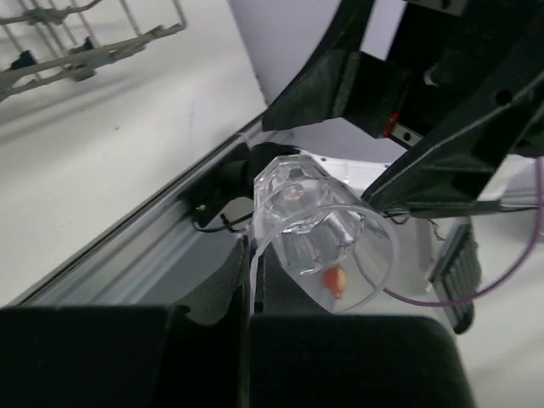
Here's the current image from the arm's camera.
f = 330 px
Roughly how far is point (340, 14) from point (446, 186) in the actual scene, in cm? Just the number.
12.7
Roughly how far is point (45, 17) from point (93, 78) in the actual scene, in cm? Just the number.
8.1
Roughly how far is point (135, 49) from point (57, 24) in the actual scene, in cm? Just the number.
9.7
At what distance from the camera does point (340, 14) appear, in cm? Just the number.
21.2
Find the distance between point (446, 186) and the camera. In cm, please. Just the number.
18.6
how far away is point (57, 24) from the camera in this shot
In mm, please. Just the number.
367
